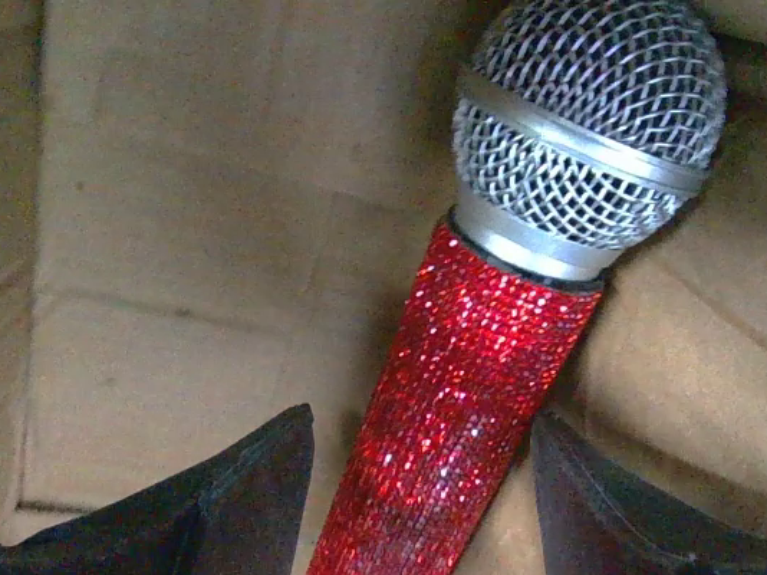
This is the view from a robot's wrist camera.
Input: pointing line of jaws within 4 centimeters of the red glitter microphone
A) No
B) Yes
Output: A
